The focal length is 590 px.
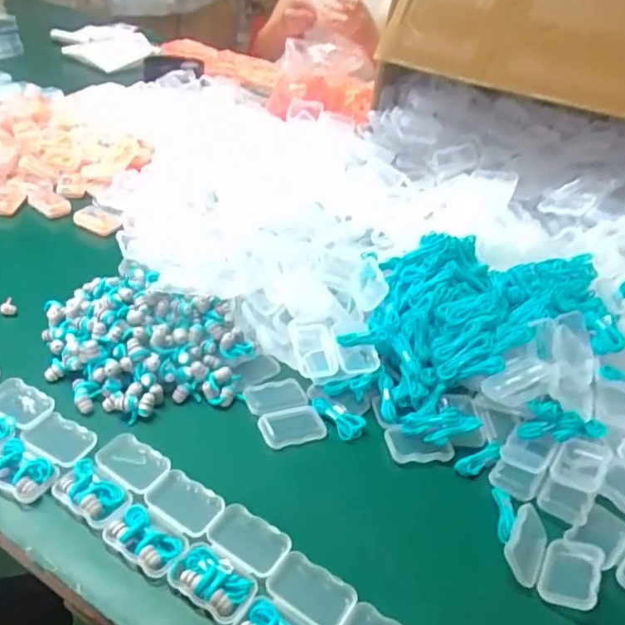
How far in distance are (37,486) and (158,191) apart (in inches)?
18.90

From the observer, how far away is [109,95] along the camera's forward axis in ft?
3.181

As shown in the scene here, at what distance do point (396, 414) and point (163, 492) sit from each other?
221 millimetres

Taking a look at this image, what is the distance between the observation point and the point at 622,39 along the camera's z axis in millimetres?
705

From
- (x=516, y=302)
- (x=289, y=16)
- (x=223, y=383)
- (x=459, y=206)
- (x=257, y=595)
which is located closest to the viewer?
(x=257, y=595)

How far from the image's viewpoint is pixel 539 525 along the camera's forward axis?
445mm

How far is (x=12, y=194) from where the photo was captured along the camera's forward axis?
77.1 centimetres

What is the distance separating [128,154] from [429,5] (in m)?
0.441

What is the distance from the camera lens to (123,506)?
1.329 feet

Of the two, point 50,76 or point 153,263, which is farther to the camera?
point 50,76

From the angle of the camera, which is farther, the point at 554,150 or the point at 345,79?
the point at 345,79

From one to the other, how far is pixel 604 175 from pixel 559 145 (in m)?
0.089

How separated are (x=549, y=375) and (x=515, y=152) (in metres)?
0.387

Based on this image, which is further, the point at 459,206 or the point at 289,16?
the point at 289,16

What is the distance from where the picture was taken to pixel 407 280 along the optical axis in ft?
1.981

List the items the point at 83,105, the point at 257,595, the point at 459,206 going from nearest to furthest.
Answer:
1. the point at 257,595
2. the point at 459,206
3. the point at 83,105

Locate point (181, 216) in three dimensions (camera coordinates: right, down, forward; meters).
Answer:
(-0.164, -0.118, 0.728)

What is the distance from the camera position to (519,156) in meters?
0.790

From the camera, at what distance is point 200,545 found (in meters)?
0.391

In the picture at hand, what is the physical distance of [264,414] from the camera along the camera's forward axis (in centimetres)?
51.2

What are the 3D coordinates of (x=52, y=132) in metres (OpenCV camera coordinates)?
(-0.389, -0.269, 0.868)

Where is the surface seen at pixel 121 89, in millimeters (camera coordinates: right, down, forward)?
(-322, -372, 987)

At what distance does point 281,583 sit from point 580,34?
684mm
